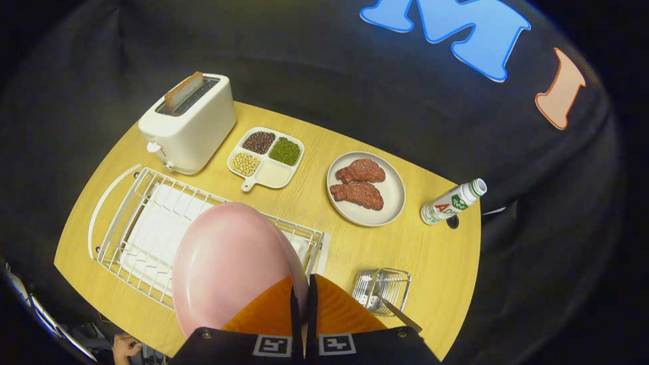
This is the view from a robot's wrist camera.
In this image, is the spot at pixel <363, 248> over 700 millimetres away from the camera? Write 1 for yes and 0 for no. 0
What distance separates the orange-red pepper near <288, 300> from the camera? Not in the image.
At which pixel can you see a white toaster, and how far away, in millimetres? <191, 124>, 336 millimetres
